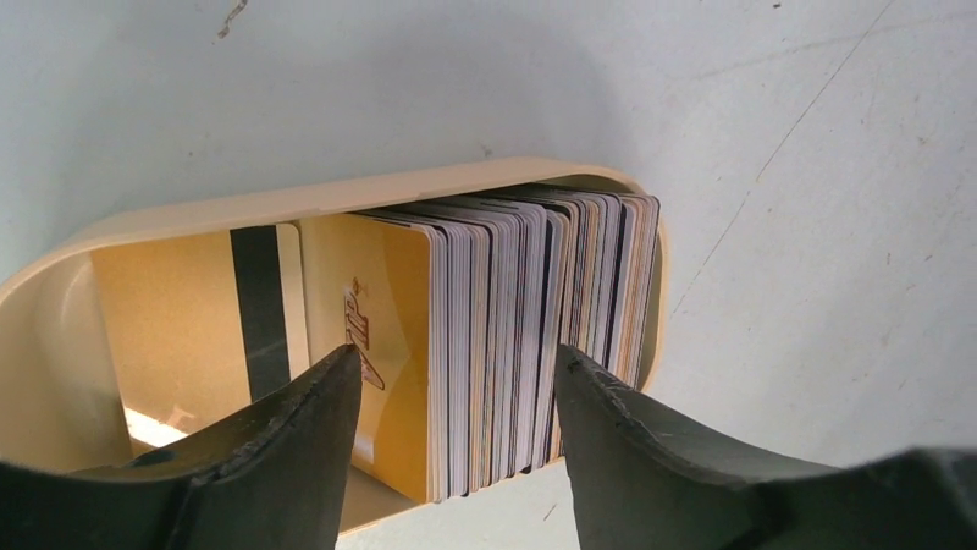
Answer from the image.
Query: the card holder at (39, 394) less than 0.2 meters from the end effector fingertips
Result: yes
